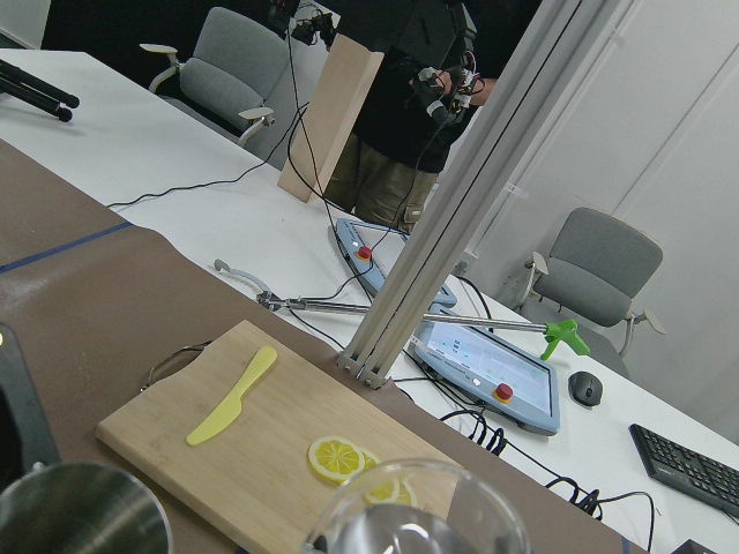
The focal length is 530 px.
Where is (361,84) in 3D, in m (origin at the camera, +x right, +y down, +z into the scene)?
(-0.020, -0.438, 1.229)

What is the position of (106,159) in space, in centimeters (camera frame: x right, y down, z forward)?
(-54.2, -23.7, 109.6)

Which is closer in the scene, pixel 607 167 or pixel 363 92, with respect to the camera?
pixel 363 92

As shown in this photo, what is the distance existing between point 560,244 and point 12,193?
2.042 metres

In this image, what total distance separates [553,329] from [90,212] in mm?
903

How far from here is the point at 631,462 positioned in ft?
3.379

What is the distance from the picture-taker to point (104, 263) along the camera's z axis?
679mm

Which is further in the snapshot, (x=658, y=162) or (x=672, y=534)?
(x=658, y=162)

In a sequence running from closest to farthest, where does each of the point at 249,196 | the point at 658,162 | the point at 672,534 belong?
the point at 672,534 < the point at 249,196 < the point at 658,162

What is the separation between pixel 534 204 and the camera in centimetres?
245.7

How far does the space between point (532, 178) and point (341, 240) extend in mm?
1487

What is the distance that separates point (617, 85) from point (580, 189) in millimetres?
446

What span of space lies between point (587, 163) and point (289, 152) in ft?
5.030

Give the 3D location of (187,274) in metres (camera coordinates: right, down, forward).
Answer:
(-0.252, -0.001, 0.735)

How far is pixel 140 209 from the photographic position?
1.002 m

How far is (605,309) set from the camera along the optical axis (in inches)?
89.45

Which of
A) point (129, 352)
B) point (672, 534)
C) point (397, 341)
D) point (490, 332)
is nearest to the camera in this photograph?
point (129, 352)

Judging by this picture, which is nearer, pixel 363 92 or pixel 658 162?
pixel 363 92

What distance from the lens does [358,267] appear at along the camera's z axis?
1.131 metres

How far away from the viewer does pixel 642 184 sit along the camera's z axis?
7.496ft

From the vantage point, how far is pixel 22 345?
53.0 cm

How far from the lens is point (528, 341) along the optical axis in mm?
1226

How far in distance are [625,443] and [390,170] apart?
3.210ft
